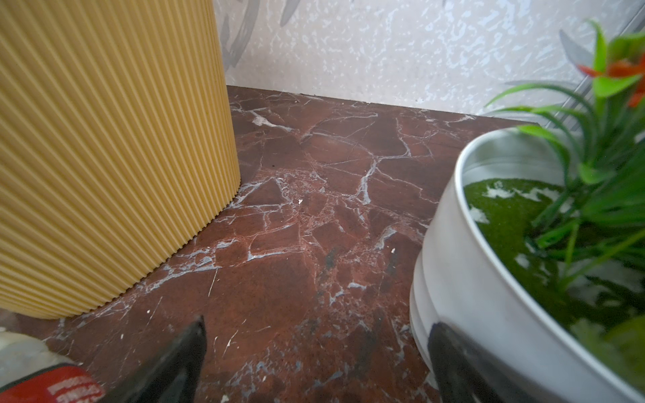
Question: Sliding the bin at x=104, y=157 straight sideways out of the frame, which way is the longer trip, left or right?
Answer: Right

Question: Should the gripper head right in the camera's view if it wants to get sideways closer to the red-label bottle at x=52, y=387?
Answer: No

